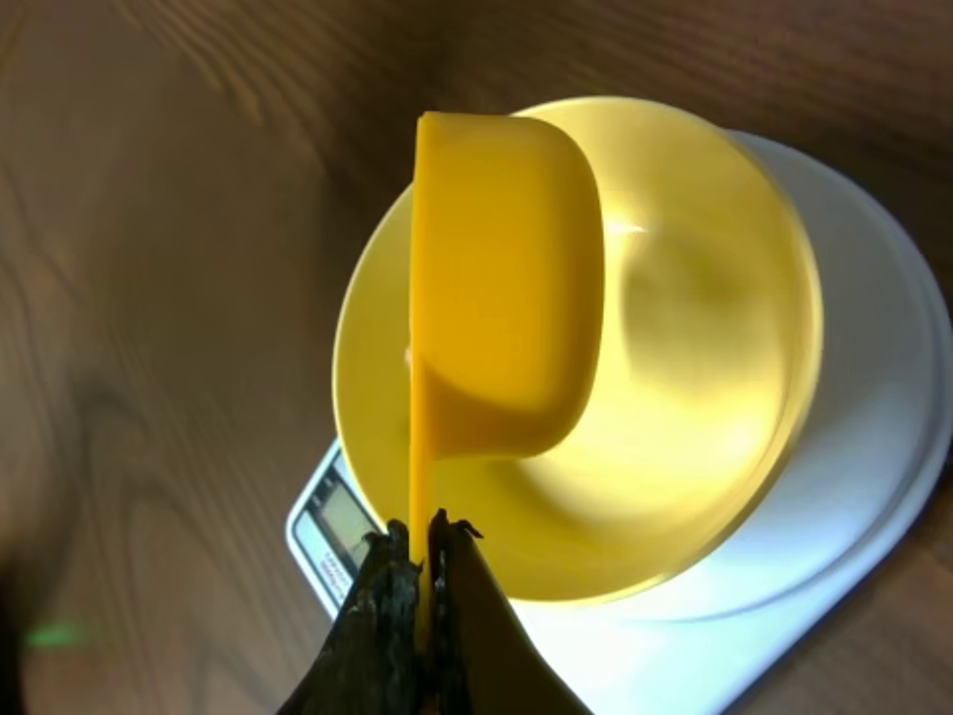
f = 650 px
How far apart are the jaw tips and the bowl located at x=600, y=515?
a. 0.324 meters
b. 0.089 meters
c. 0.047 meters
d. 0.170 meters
b. 0.089 meters
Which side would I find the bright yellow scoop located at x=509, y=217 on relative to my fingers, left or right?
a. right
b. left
a. right
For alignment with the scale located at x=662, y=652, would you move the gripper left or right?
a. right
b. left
a. right
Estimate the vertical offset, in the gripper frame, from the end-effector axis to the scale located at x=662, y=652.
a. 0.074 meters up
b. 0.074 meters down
b. 0.074 meters down
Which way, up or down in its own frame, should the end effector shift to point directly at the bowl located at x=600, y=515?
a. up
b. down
b. down
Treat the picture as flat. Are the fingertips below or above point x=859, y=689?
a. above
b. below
a. above
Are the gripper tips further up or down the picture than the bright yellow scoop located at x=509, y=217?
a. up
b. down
b. down
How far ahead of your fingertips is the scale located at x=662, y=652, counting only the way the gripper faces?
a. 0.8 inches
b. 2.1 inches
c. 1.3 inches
b. 2.1 inches
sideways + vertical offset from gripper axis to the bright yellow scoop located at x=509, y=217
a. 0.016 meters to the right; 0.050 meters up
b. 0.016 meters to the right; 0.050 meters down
a. 0.016 meters to the right; 0.050 meters up
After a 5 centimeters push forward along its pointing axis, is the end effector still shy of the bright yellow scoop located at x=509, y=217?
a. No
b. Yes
a. No
